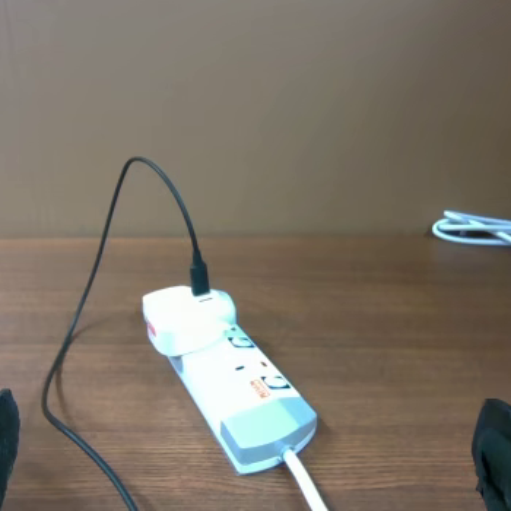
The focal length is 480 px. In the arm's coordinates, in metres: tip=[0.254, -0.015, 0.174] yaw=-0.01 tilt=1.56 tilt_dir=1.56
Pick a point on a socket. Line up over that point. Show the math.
Socket: at (229, 377)
Going straight down, the gripper lands: below the picture
Gap right in the picture ≈ -0.010 m
Gap up in the picture ≈ 0.205 m
Picture right, in the arm's axes = (cos(yaw), sin(yaw)) = (cos(-0.01), sin(-0.01)) = (1.000, -0.010)
Picture up, in the arm's axes = (-sin(yaw), cos(yaw)) = (0.010, 1.000)
Move = gap right × picture right + gap up × picture up = -0.010 × (1.000, -0.010) + 0.205 × (0.010, 1.000) = (-0.008, 0.205) m
Target = tip + move = (0.254, -0.015) + (-0.008, 0.205) = (0.246, 0.190) m
Distance to move = √((-0.008)² + 0.205²) = 0.205 m
Lined up to begin with (within 0.02 m)? 0.205 ≥ 0.02, so no
